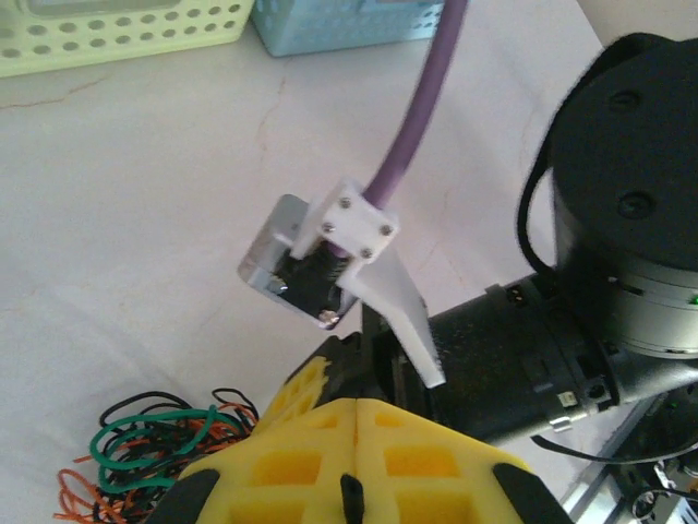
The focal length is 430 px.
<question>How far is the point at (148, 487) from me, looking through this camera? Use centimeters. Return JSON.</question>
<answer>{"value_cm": 20.9}</answer>
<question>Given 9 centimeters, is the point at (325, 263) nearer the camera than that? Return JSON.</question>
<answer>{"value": false}</answer>
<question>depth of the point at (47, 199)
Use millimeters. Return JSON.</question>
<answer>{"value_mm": 240}</answer>
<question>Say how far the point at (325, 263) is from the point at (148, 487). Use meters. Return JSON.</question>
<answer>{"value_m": 0.163}</answer>
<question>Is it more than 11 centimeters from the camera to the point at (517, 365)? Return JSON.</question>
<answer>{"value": true}</answer>
